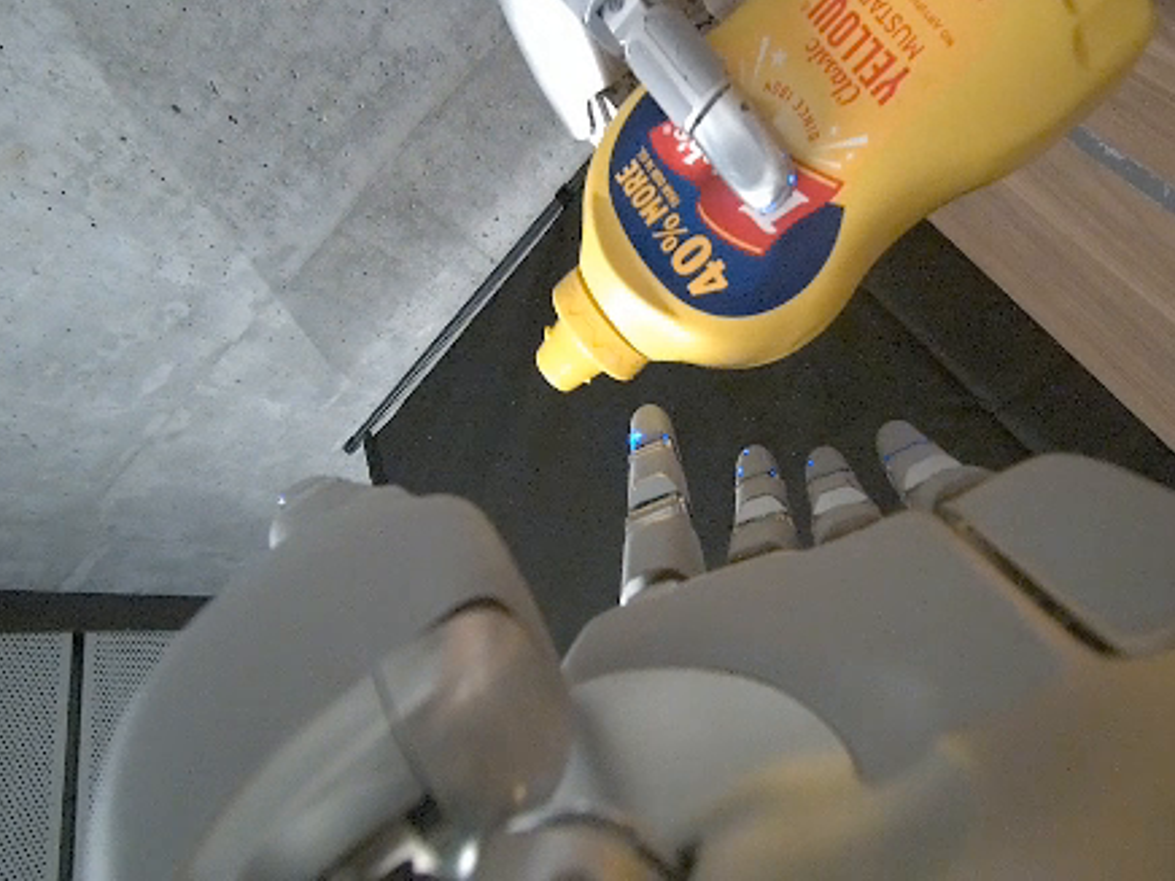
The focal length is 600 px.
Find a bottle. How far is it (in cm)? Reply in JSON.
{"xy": [712, 273], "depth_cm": 18.3}
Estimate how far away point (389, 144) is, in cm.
86.5
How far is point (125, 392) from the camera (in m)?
0.940
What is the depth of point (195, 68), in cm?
71.1
